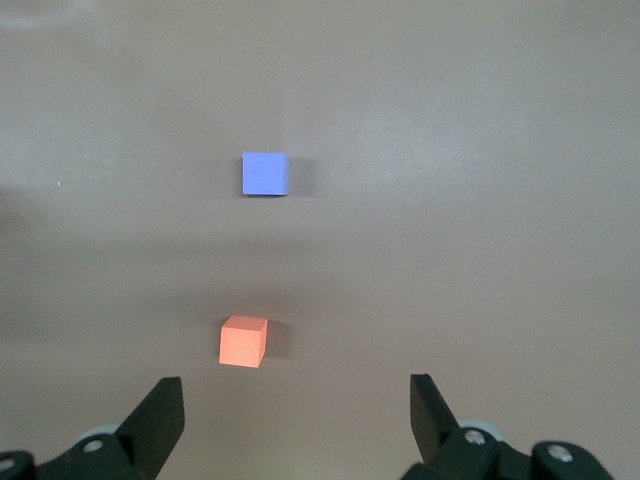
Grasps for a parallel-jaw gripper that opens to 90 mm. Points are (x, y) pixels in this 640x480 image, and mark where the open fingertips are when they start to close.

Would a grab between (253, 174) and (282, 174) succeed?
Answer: No

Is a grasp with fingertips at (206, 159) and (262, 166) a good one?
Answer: No

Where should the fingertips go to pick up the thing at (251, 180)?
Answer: [[241, 173], [294, 175]]

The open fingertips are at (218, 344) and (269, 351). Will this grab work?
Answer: Yes

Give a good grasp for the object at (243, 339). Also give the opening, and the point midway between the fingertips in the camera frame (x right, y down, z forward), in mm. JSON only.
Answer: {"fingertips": [[218, 336], [271, 342]], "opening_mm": 87, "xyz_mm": [-126, 159, 630]}

